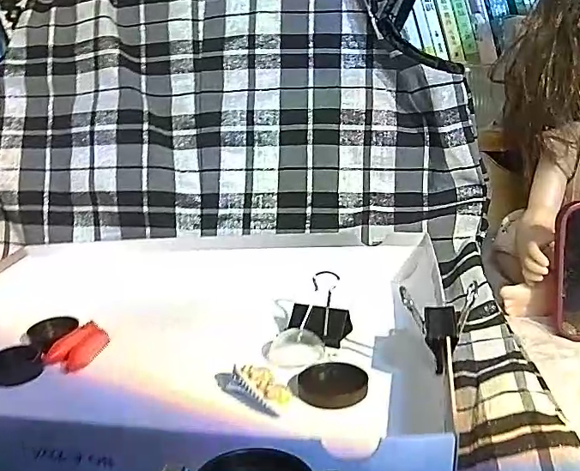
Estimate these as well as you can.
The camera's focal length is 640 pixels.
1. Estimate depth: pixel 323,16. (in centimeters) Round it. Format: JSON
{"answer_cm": 46}
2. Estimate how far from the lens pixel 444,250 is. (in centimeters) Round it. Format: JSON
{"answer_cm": 44}
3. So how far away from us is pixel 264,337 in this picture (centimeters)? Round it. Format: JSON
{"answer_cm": 36}
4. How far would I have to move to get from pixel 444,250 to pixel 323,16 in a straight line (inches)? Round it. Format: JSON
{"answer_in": 8}
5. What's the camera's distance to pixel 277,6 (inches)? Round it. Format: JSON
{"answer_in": 18}
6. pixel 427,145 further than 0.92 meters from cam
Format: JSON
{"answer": false}
